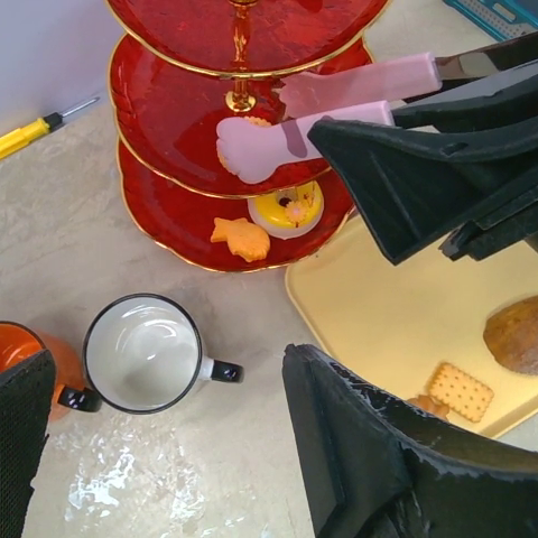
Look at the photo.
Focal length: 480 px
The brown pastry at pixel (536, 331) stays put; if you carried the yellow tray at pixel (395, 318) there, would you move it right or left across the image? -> right
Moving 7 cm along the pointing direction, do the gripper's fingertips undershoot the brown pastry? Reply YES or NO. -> YES
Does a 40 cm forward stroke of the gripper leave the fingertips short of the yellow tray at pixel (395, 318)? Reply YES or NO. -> NO
